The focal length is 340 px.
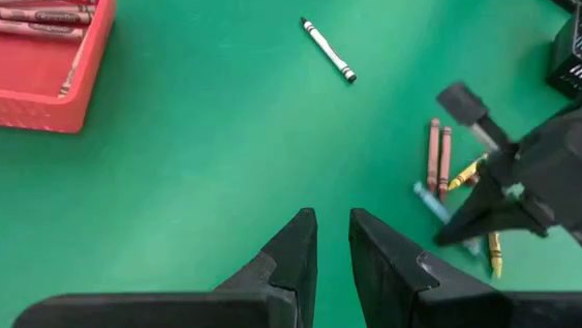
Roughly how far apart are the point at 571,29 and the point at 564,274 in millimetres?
342

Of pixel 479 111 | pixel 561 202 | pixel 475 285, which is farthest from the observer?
pixel 479 111

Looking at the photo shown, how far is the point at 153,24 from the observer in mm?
294

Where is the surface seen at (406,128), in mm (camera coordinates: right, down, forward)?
(117, -36, 335)

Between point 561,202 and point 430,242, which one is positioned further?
point 430,242

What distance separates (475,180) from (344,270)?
17.4 centimetres

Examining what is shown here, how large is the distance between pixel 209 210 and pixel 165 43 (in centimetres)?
15.3

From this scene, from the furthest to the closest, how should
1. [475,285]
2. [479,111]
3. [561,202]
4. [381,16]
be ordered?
[381,16]
[479,111]
[561,202]
[475,285]

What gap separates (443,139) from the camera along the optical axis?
340 mm

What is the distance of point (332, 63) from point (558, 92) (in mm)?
348

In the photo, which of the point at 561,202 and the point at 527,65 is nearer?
the point at 561,202

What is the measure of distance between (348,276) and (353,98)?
0.171m

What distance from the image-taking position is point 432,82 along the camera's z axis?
0.382m

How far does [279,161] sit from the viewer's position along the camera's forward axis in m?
0.273

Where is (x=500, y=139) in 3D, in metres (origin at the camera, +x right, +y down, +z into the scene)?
(0.166, -0.020, 0.257)

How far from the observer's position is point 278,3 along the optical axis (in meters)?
0.359

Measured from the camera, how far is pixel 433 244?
11.17 inches

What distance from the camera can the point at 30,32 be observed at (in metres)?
0.239

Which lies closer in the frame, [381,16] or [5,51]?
[5,51]

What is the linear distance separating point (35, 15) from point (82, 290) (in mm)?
195

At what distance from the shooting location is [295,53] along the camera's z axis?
0.334m

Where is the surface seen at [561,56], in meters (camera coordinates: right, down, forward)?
(0.358, -0.143, 0.426)

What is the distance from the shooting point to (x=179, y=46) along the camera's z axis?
293 mm
